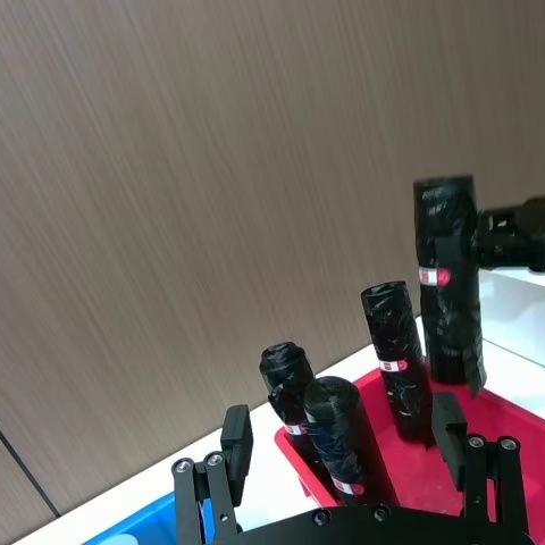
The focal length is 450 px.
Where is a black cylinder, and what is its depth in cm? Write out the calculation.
Pixel: (446, 212)
Edges: (444, 178), (454, 383)
Span in pixels = √((454 − 444)² + (383 − 178)²) = 205 px
Real span ≈ 14.6 cm
Distance = focal length × real span / span in pixels = 450 × 14.6 / 205 = 32.0 cm
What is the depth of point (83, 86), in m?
0.451
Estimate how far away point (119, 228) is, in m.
0.490
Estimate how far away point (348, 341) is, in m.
0.653
